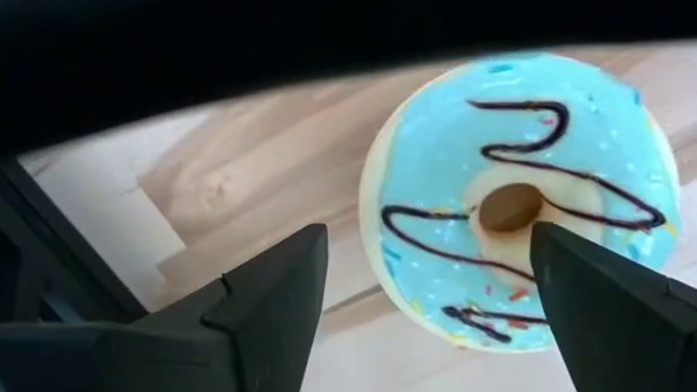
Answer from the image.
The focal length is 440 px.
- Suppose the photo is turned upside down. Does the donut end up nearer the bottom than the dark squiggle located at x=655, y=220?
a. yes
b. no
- a
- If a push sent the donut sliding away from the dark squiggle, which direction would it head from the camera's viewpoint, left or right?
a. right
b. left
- b
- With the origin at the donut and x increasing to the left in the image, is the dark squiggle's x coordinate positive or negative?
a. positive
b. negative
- b
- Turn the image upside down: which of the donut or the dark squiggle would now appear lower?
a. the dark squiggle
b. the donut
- b
